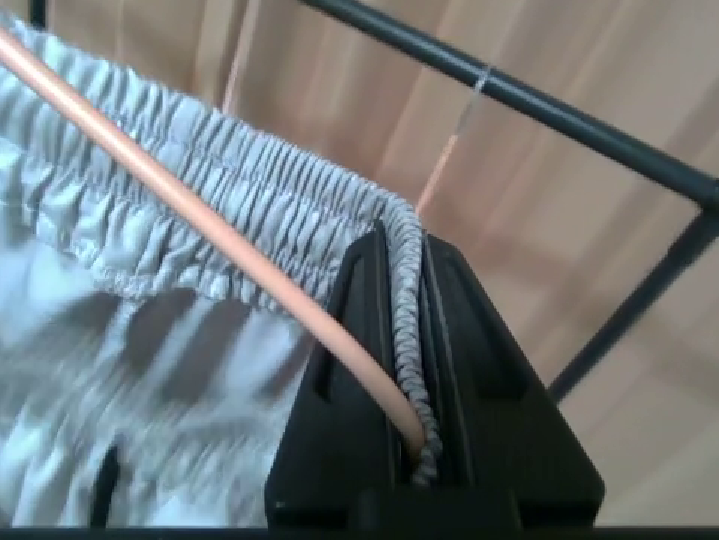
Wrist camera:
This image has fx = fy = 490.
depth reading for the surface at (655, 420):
87 centimeters.
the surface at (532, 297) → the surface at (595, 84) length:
34 centimeters.
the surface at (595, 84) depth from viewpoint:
61 centimeters.
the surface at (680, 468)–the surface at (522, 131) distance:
74 centimeters.
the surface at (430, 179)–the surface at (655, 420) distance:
61 centimeters.
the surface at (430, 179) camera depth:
75 centimeters.
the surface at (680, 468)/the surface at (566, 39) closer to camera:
The surface at (566, 39).
